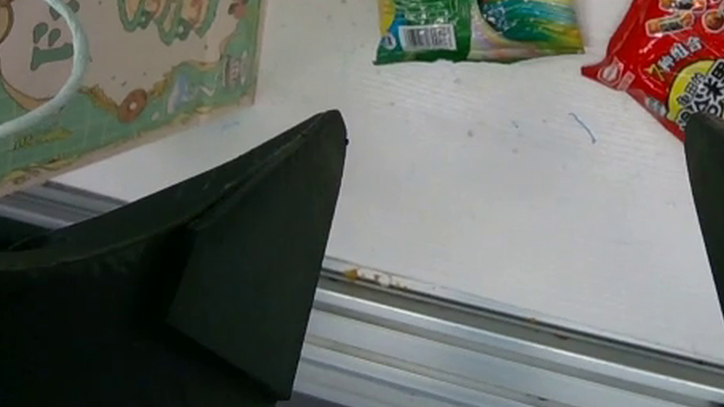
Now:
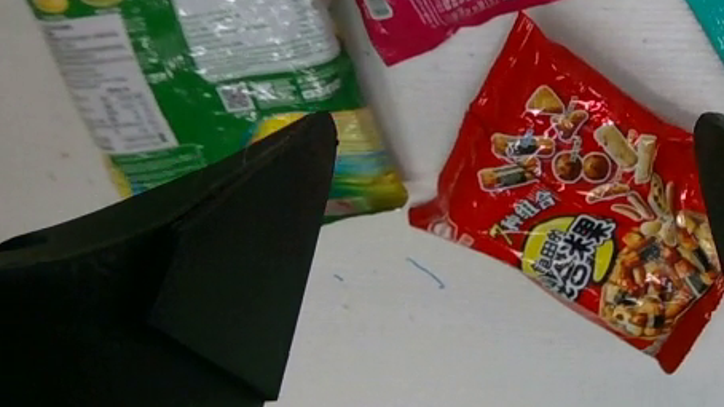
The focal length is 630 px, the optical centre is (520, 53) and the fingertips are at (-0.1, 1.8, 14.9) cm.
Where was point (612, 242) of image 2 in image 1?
out of view
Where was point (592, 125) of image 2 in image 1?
out of view
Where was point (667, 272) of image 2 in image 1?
out of view
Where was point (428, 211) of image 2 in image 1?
[597, 65]
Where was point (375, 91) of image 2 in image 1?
out of view
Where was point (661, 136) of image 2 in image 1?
out of view
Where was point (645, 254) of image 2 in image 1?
out of view
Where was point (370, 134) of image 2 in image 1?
out of view
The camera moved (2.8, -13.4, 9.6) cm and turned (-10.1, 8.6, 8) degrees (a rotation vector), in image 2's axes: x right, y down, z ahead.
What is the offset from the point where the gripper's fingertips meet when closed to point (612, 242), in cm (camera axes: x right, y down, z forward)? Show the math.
In image 1: out of view, so can't triangulate
Depth by eye ≈ 25.9 cm
Right of the camera = (x − centre x) × depth ÷ focal length = (612 − 520) × 25.9 ÷ 630 = 3.8 cm
Down from the camera = (y − centre y) × depth ÷ focal length = (242 − 53) × 25.9 ÷ 630 = 7.8 cm
Offset = (right, down, depth) − fingertips = (3.8, 7.8, 25.9) − (-0.1, 1.8, 14.9) = (3.9, 6.0, 11.0) cm
Between the fingers? no
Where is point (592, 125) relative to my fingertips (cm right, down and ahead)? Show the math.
In image 1: out of view, so can't triangulate
Depth by eye ≈ 24.6 cm
Right of the camera = (x − centre x) × depth ÷ focal length = (592 − 520) × 24.6 ÷ 630 = 2.8 cm
Down from the camera = (y − centre y) × depth ÷ focal length = (125 − 53) × 24.6 ÷ 630 = 2.8 cm
Offset = (right, down, depth) − fingertips = (2.8, 2.8, 24.6) − (-0.1, 1.8, 14.9) = (2.9, 1.0, 9.7) cm
Between the fingers? no
